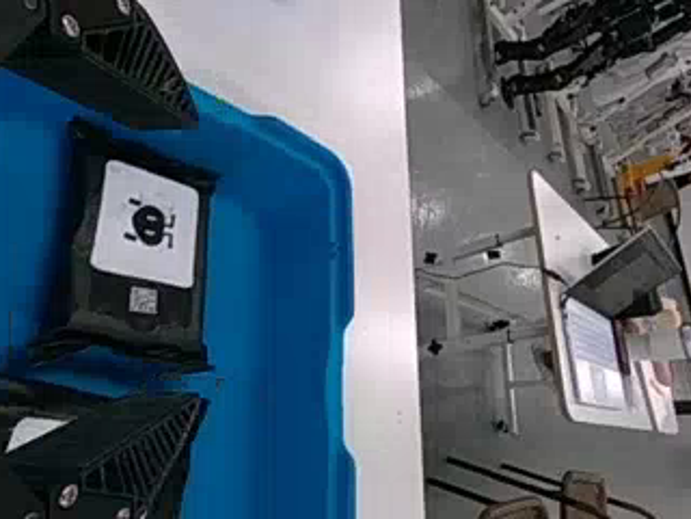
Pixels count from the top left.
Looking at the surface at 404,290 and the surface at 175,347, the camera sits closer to the surface at 175,347.
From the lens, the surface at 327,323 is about 0.31 metres away.
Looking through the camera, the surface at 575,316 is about 1.06 metres away.
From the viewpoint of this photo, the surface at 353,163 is 0.49 metres away.
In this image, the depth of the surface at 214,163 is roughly 0.32 metres.
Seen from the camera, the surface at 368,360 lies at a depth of 0.43 metres.
